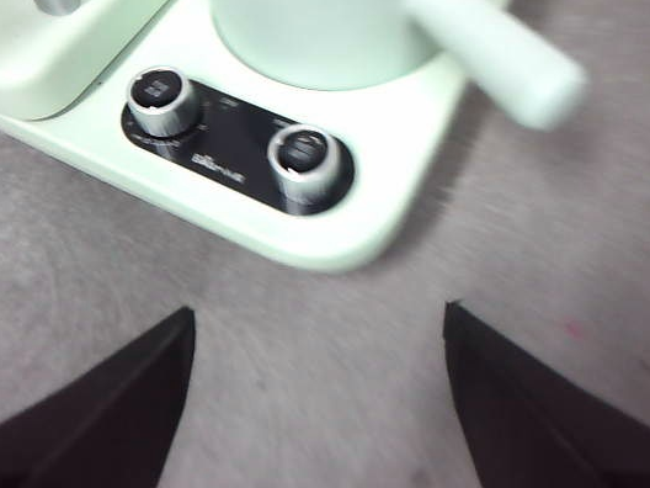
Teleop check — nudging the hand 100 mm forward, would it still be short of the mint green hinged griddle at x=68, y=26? yep
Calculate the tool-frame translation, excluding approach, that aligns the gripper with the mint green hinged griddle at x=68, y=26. left: 13.2 cm; up: 4.6 cm
